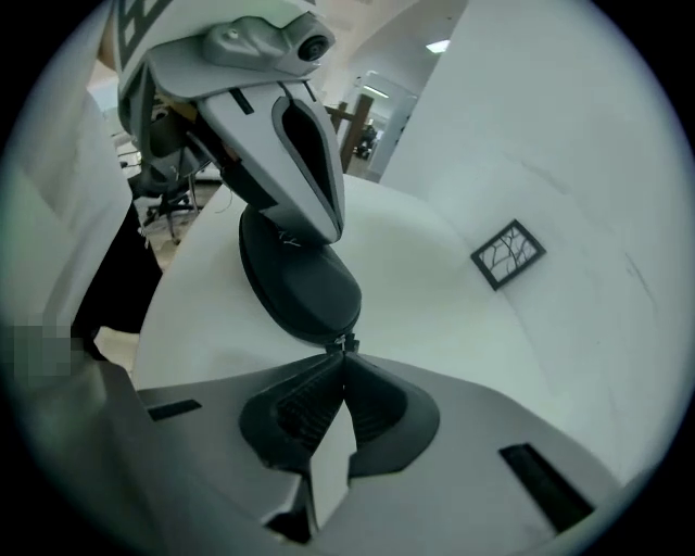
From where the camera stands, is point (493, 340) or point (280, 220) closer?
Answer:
point (280, 220)
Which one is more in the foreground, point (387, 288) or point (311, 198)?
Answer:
point (311, 198)
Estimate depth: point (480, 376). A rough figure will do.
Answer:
15 centimetres
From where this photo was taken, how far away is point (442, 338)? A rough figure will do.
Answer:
17 centimetres
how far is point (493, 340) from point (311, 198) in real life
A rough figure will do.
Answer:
32 centimetres
